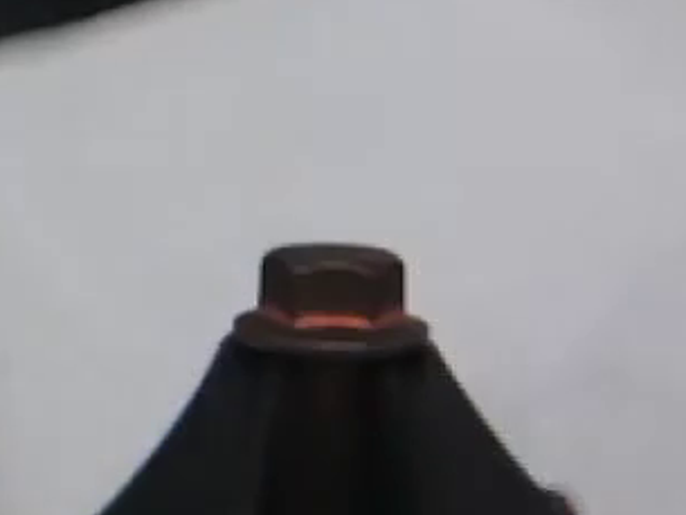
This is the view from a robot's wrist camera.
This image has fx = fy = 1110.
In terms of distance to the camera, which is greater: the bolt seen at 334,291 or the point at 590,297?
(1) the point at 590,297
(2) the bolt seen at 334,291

1

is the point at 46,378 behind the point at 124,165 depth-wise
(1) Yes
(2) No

2

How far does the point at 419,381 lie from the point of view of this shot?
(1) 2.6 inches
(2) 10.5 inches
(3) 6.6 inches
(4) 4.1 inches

4

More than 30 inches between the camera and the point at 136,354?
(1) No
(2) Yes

1

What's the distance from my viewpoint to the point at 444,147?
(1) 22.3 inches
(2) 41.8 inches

1

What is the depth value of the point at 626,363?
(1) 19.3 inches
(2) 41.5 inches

1

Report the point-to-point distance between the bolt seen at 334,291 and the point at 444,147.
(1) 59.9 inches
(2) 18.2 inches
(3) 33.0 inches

2

